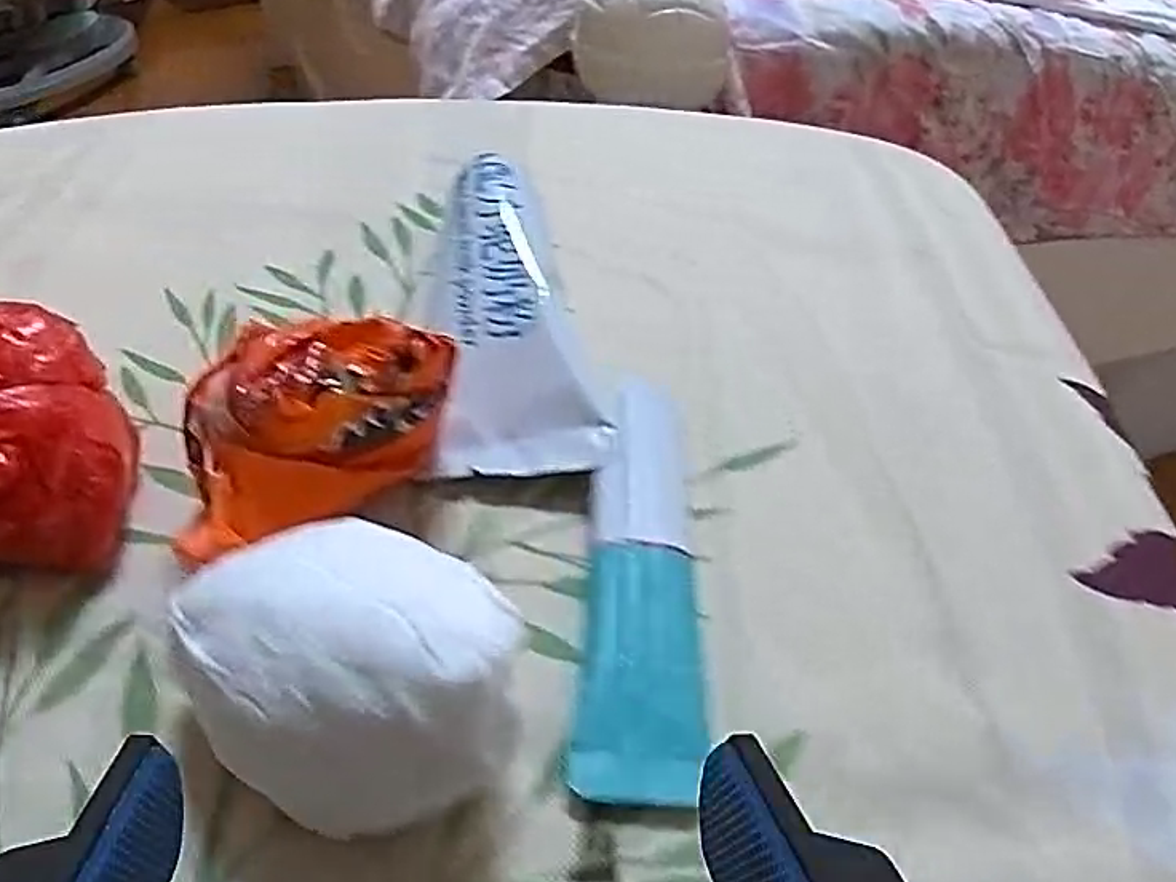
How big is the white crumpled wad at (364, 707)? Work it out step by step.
Real span ≈ 4.7 cm
Opposite edges: (312, 524), (400, 832)
Apparent span = √((400 − 312)² + (832 − 524)²) = 320 px
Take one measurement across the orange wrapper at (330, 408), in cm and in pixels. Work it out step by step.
Real span ≈ 5.1 cm
Opposite edges: (189, 457), (454, 366)
Apparent span = √((454 − 189)² + (457 − 366)²) = 280 px
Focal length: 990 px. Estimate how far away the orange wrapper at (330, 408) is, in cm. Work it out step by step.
Distance from the camera = focal length × real span ÷ apparent span = 990 × 5.1 ÷ 280 = 18.0 cm
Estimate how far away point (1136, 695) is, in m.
0.163
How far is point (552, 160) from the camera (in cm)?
31.3
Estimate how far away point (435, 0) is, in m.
0.606
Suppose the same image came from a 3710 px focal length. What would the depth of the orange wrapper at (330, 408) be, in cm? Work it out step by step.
Distance from the camera = focal length × real span ÷ apparent span = 3710 × 5.1 ÷ 280 = 67.6 cm
